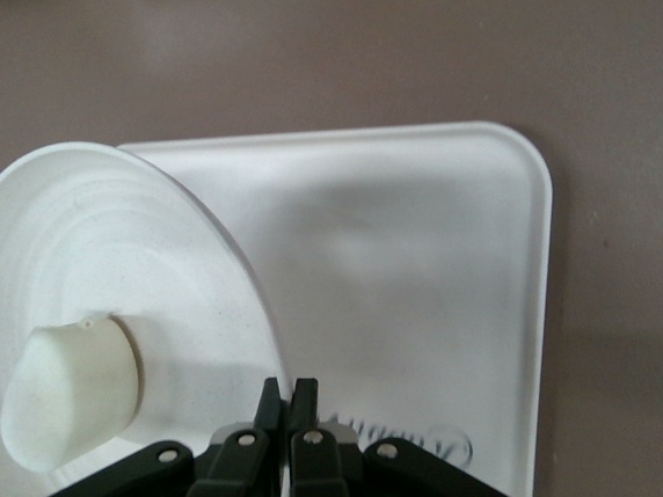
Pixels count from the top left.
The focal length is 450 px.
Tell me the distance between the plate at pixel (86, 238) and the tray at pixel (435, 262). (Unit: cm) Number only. 17.0
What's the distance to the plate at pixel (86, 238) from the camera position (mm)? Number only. 204
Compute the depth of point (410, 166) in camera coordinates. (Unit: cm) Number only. 23.3
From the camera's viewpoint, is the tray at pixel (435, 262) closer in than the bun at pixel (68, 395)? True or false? false
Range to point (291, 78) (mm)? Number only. 262
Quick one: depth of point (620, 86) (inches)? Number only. 7.6
